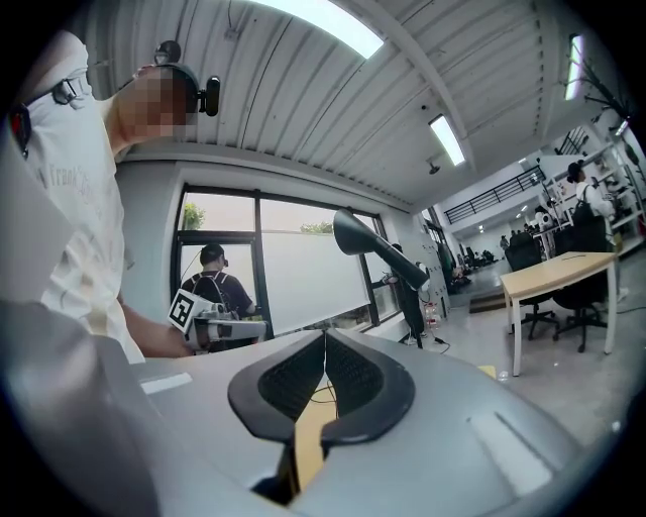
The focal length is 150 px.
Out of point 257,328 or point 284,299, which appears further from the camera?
point 284,299

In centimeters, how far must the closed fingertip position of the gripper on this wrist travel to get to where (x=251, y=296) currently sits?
170.2

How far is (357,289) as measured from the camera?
95.71 inches

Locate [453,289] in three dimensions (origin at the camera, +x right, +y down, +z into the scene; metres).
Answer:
(3.315, 0.881, 3.200)

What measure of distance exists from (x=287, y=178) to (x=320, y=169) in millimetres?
574

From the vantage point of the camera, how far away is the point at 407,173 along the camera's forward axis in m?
2.475

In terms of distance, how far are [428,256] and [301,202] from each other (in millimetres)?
2525

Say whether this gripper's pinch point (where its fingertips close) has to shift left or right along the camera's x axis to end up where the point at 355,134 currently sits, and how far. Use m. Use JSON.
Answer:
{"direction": "right", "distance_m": 0.392}

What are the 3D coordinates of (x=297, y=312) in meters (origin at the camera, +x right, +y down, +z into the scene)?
(-0.349, 0.708, 1.795)

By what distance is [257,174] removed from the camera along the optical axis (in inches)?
65.45

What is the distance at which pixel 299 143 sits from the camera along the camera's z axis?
1.643 m

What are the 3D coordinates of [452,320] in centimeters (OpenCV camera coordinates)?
(238.5, 122.7, 222.9)

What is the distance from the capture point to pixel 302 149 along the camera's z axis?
5.726 ft

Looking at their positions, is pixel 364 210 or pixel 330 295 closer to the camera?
pixel 330 295

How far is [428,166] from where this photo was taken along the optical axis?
228.4 centimetres

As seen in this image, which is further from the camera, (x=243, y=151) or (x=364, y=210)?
(x=364, y=210)

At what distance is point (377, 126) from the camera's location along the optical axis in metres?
1.506

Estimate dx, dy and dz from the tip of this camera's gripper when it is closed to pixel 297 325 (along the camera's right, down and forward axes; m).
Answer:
(-0.338, 0.807, 1.635)

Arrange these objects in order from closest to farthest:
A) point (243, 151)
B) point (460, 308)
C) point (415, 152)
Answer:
1. point (243, 151)
2. point (415, 152)
3. point (460, 308)

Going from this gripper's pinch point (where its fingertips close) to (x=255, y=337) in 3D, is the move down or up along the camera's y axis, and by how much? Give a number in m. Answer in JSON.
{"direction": "down", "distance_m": 0.087}

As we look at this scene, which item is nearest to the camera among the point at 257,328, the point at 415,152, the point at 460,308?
the point at 257,328

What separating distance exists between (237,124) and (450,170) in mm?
3736

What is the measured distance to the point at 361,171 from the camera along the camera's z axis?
2.328 meters

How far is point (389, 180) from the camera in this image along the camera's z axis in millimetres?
2641

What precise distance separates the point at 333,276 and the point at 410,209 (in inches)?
121.12

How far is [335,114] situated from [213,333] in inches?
80.34

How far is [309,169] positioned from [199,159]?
4.655 feet
